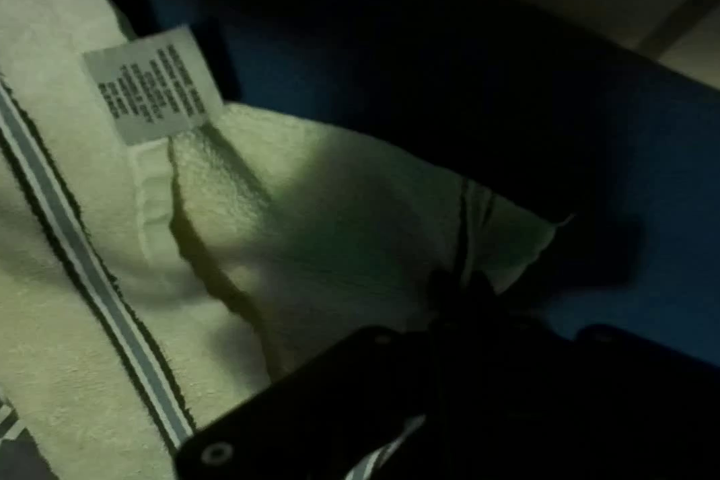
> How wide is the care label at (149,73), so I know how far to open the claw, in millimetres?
37 millimetres
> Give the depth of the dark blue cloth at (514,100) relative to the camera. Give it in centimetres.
16.8 centimetres
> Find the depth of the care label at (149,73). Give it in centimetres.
16.0 centimetres
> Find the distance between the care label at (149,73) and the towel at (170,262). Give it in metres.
0.065 metres
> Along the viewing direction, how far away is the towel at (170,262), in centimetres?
18.1 centimetres
